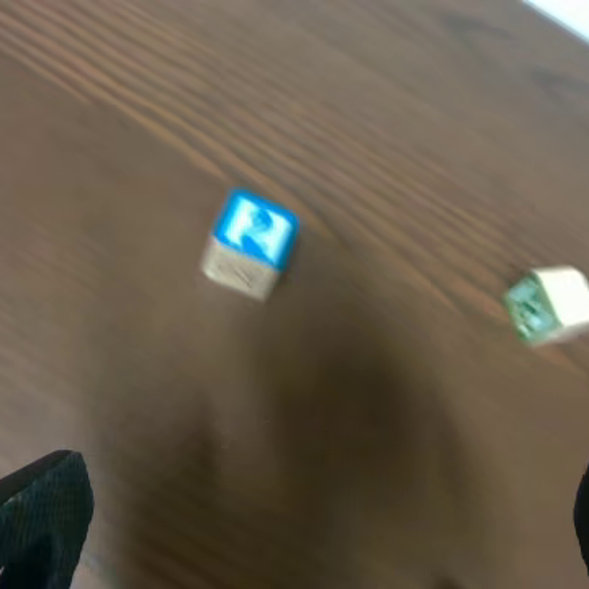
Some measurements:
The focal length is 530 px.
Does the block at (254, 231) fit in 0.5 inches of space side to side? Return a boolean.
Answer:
false
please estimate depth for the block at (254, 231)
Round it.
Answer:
9 inches
